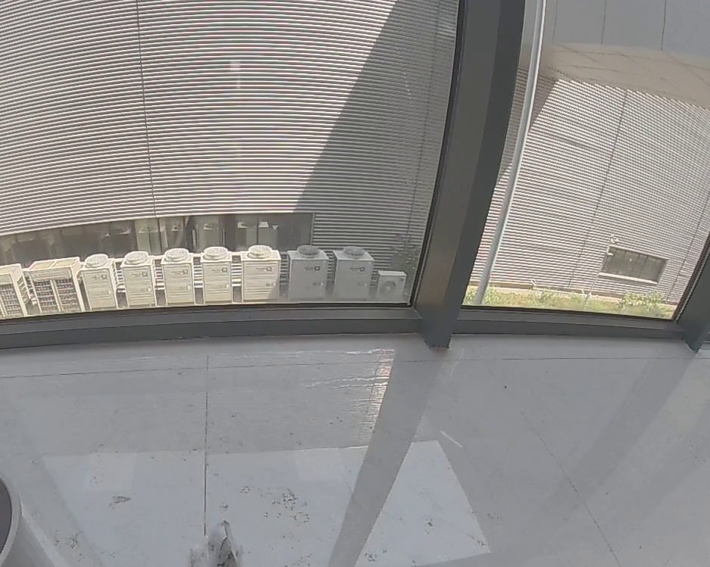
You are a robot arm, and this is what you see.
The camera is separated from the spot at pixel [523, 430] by 92.6 centimetres.
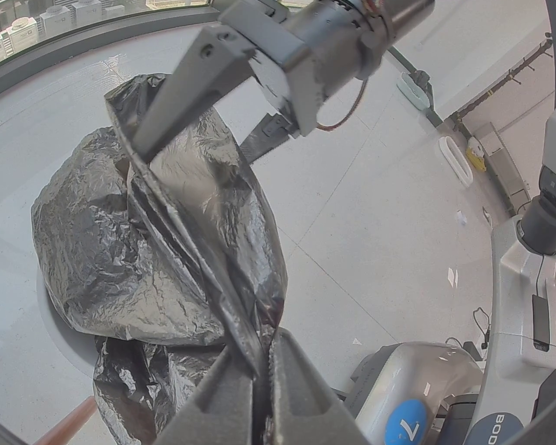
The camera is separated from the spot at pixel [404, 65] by 230.2 centimetres.
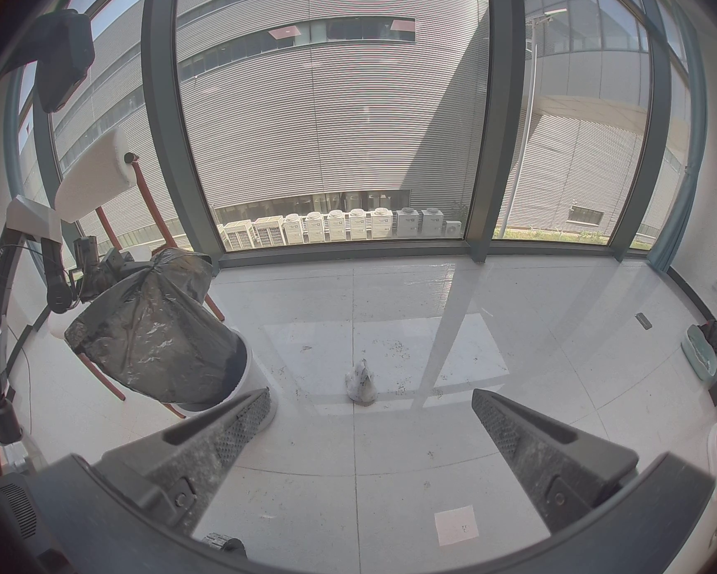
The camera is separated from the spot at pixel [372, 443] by 47.7 centimetres.
